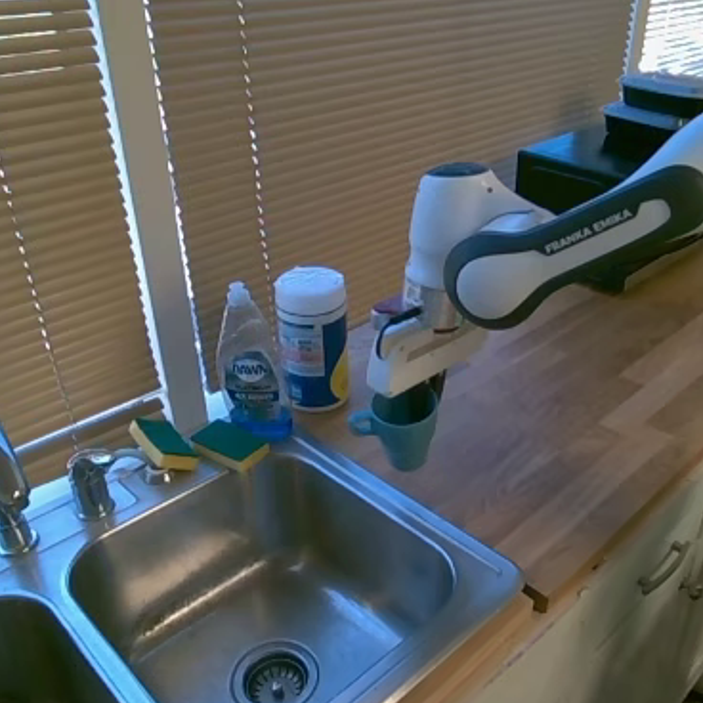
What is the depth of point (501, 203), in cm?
80.8
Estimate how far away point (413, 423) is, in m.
0.982
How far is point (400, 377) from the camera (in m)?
0.877
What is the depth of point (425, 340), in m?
0.887
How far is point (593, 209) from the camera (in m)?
0.685
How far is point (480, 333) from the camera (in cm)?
97.9
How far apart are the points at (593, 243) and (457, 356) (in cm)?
29.9
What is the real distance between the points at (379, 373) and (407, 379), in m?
0.044
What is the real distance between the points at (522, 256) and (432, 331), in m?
0.199
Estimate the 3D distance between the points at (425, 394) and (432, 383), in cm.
1.7
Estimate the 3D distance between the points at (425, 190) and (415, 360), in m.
0.194
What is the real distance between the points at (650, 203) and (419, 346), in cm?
31.3
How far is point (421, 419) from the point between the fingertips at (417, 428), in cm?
3.1
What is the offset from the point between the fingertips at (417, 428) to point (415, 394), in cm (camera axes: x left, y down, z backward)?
0.5, -4.6, 4.5
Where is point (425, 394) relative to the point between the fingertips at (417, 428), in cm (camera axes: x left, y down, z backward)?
-0.7, -4.6, 4.5
